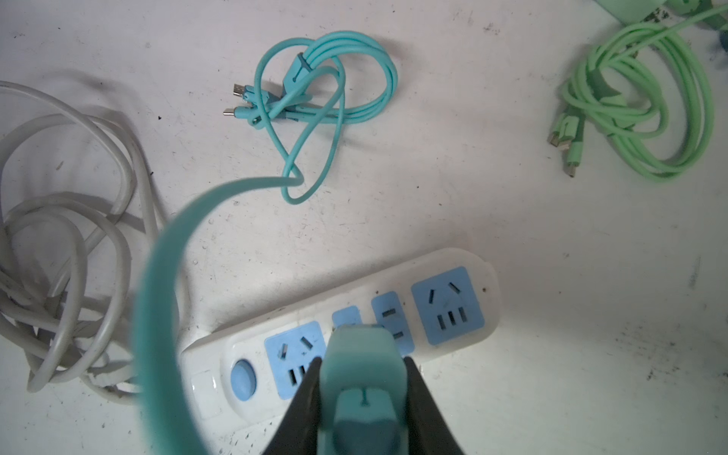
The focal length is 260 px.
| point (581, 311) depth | 6.7 inches. |
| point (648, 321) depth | 6.6 inches. |
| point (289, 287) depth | 7.0 inches. |
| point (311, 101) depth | 7.3 inches. |
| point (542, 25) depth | 7.2 inches. |
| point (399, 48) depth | 7.3 inches. |
